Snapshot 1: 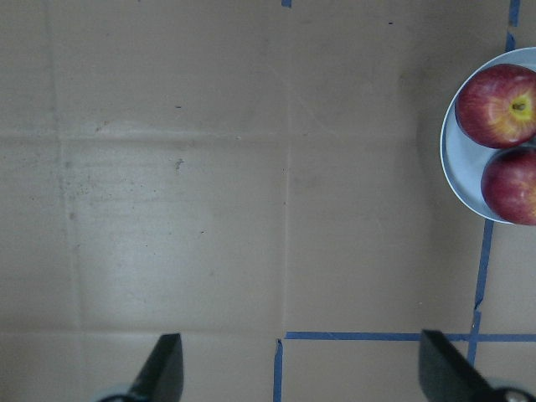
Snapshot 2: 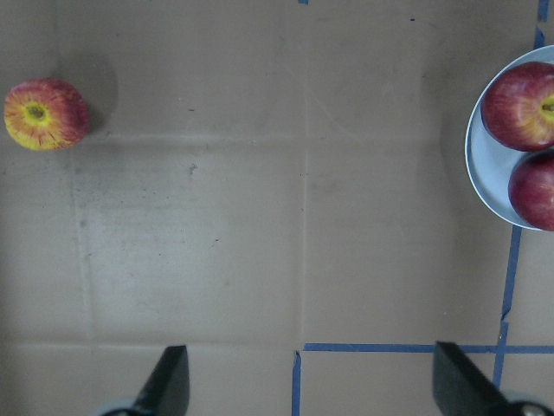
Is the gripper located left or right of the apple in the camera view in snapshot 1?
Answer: left
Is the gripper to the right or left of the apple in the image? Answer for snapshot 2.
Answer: right
